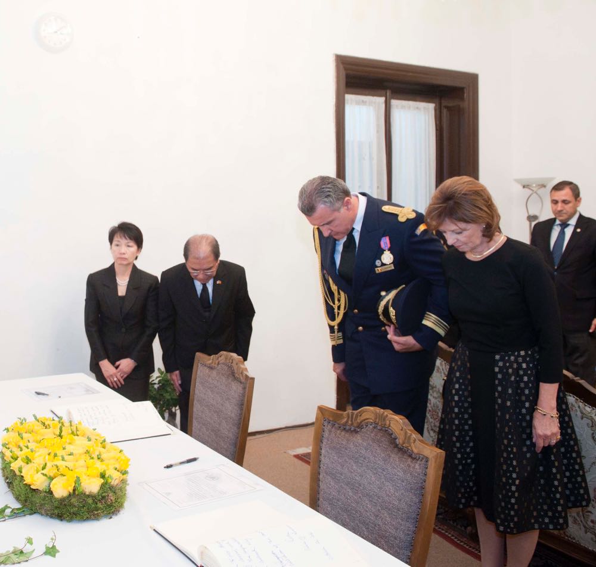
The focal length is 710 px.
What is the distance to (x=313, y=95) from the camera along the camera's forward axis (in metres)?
5.16

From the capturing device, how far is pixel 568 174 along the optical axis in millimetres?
5781

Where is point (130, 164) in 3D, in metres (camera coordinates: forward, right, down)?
(4.48, -1.07, -0.75)

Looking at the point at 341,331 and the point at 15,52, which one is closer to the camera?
the point at 341,331

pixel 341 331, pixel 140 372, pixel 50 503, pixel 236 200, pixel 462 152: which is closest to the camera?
pixel 50 503

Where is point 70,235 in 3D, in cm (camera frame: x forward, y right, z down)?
(430, -139, -29)

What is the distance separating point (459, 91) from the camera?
237 inches

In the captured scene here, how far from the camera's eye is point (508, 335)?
2.35 m

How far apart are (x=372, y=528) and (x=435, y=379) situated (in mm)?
1545

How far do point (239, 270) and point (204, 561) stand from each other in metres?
2.51

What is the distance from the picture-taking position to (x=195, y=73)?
469 centimetres

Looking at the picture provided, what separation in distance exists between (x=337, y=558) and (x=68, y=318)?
3.32 metres

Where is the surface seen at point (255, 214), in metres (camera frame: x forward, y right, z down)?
(4.96, -0.30, -0.49)

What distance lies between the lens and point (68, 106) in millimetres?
4273

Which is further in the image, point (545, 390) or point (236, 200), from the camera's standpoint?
point (236, 200)

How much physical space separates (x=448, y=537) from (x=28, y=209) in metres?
2.95

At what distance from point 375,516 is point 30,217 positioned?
125 inches

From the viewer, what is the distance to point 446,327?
2666 mm

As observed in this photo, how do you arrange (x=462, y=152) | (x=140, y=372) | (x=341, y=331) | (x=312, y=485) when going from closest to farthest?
(x=312, y=485)
(x=341, y=331)
(x=140, y=372)
(x=462, y=152)

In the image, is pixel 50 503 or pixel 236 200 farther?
pixel 236 200

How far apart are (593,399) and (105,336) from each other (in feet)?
8.36

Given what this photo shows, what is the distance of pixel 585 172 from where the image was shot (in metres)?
5.62

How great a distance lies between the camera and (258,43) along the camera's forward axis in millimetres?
4922
